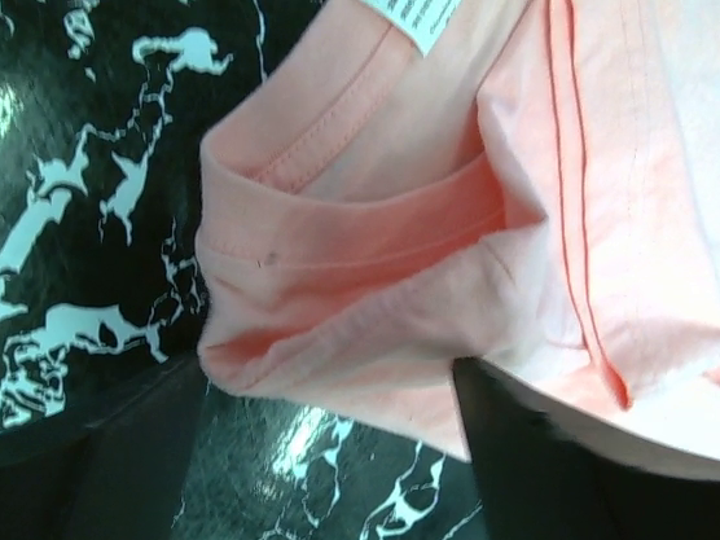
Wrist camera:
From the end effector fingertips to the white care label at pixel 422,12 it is 105 millimetres.
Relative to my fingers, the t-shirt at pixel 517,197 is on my right.
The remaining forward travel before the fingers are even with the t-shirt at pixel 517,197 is 42 millimetres.
